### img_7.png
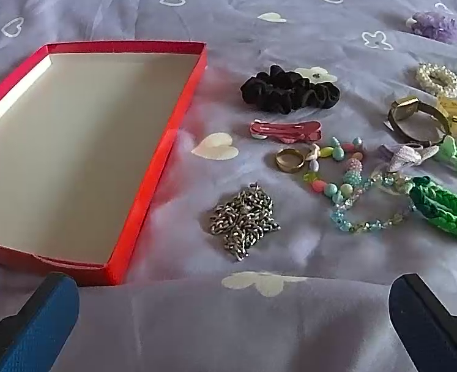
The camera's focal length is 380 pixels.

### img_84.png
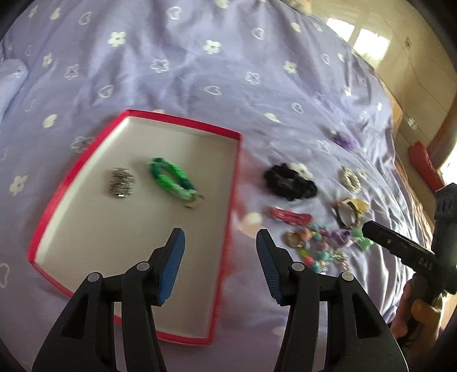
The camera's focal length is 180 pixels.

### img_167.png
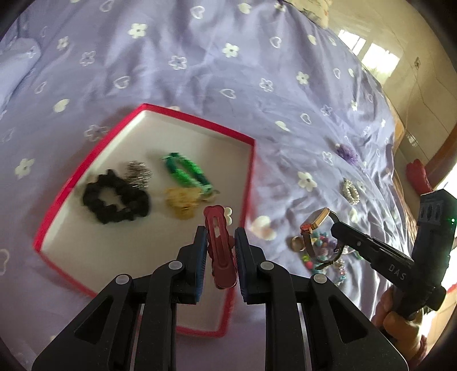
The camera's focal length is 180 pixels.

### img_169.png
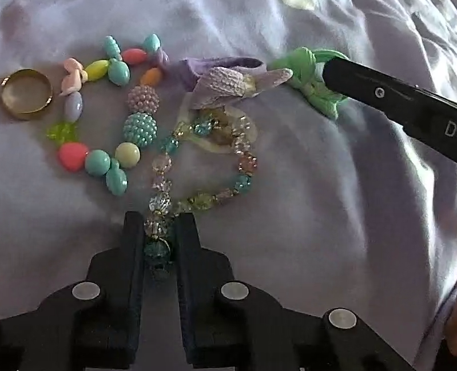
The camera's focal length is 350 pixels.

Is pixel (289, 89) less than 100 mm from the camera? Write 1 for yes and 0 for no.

0

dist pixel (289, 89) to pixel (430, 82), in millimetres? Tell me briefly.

That's roughly 132 mm.

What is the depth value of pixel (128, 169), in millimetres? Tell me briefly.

I'd say 128 mm.

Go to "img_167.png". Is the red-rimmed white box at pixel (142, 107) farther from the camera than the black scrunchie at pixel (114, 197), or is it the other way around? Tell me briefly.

The red-rimmed white box.

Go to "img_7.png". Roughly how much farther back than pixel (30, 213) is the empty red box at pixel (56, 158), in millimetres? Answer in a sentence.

The empty red box at pixel (56, 158) sits 45 mm further back.

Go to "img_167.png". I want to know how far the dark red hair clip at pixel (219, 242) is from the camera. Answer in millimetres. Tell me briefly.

Roughly 111 mm.

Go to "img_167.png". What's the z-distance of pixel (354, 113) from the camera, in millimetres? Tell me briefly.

The camera is 471 mm from pixel (354, 113).

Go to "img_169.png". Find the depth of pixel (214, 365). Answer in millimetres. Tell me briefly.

It's about 72 mm away.

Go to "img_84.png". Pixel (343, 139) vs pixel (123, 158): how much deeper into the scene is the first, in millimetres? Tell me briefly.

159 mm behind.

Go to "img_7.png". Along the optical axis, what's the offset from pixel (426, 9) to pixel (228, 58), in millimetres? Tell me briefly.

-138 mm.

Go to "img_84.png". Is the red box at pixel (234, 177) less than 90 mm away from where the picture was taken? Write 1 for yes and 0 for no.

0

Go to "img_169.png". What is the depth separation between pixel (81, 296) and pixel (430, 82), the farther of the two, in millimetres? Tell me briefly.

That's about 152 mm.

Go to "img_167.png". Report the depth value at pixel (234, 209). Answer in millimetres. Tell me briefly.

Depth: 226 mm.

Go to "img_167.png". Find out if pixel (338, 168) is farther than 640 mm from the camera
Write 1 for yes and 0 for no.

0

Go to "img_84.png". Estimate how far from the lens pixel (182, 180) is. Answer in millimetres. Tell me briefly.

220 mm.

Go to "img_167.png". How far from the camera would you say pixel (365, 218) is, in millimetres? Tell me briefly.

Somewhere near 311 mm.

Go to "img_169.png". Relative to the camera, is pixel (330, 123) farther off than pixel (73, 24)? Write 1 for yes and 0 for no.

1

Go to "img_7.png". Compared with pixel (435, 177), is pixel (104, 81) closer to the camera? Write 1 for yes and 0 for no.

0

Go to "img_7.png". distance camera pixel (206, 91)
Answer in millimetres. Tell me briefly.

The depth is 365 mm.

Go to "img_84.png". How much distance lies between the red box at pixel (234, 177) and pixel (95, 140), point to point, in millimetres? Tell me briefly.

Around 209 mm, point to point.

